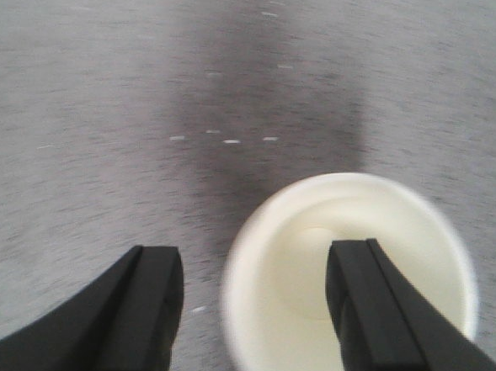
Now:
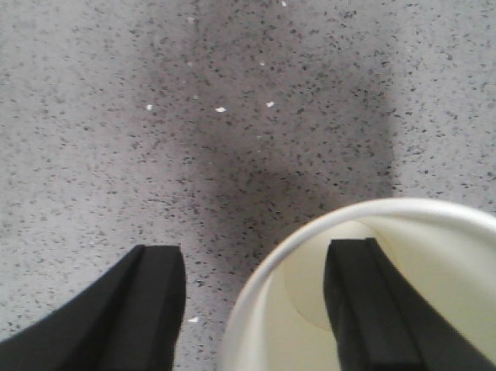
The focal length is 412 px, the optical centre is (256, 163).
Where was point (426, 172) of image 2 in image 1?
hidden
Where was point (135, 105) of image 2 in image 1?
[165, 136]
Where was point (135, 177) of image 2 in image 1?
[159, 191]
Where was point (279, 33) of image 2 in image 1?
[278, 87]
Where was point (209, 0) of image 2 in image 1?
[228, 61]
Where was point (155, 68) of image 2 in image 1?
[184, 109]
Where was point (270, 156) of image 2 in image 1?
[267, 178]
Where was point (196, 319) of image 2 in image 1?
[202, 308]
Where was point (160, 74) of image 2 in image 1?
[187, 113]
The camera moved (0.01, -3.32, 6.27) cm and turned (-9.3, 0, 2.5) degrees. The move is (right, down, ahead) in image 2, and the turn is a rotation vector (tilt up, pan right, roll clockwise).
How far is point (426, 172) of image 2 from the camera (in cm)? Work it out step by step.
Same point in image 1: hidden, so can't triangulate
Estimated depth ~ 22.2 cm
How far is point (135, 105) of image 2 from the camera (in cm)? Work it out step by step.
Same point in image 1: (165, 136)
Lens distortion: small
Corrected for the turn = (165, 136) rotated by (9.3, 0, -2.5) degrees = (160, 72)
Shift in y = 72 - 105 = -33 px
Pixels from centre = 72 - 163 = -91 px
Depth = (focal length * move down - pixels from centre * move ahead) / shift = (412 * (-3.32) - (-91) * 6.27) / (-33) = (-1367.84 - (-570.57)) / (-33) = -797.27 / (-33) = 24.2 cm
